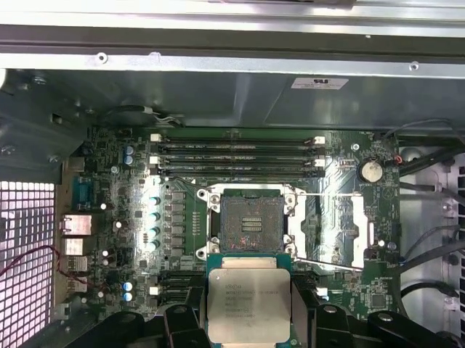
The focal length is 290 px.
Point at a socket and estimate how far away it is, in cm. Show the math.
Position in the image: (250, 220)
Opposite edges: (220, 224), (283, 224)
Apparent size = 283 - 220 = 63 px
Real size ≈ 5.9 cm
Depth = focal length * real size / apparent size = 290 * 5.9 / 63 = 27.2 cm
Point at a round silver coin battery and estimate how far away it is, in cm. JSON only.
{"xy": [371, 171], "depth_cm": 27.1}
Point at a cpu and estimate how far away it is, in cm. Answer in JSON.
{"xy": [248, 301], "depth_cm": 14.4}
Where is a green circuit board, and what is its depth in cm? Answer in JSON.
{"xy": [116, 181], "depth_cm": 27.1}
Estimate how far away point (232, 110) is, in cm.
22.3
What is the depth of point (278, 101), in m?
0.200
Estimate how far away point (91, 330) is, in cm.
9.2
